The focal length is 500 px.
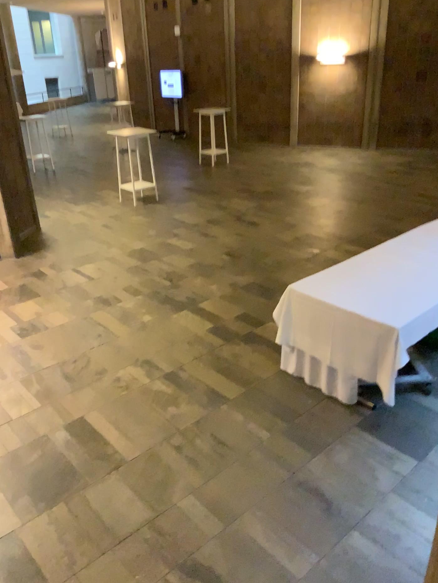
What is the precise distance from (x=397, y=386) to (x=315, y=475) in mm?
1029

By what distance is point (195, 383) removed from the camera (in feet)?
12.4

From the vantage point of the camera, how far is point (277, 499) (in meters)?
2.77

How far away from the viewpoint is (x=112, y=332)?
453 centimetres

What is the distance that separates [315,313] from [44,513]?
2047 millimetres

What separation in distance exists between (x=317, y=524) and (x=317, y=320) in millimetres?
1322

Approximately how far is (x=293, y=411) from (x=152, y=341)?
1.48 meters

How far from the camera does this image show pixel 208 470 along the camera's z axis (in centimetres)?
298

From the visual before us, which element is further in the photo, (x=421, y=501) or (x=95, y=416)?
(x=95, y=416)

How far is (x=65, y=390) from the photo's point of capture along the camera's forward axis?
12.3ft

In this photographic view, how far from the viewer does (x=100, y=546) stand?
8.34 ft

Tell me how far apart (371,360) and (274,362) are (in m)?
0.95

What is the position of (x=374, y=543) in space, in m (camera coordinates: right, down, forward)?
(0.77, 1.25, 2.50)

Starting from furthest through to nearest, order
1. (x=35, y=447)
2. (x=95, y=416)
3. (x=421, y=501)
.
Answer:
(x=95, y=416) → (x=35, y=447) → (x=421, y=501)

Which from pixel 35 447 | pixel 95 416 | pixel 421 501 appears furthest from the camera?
pixel 95 416

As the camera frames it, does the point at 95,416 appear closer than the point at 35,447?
No

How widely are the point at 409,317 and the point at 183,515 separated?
1.77 meters

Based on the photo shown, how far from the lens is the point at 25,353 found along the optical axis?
424 cm

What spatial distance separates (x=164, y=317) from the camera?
474 cm

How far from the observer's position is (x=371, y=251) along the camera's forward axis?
13.4 feet

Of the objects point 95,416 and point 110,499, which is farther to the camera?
point 95,416

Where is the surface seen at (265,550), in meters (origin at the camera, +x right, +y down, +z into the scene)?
(0.23, 1.28, 2.48)

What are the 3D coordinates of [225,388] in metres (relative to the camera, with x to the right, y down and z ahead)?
(0.05, 0.72, 3.71)
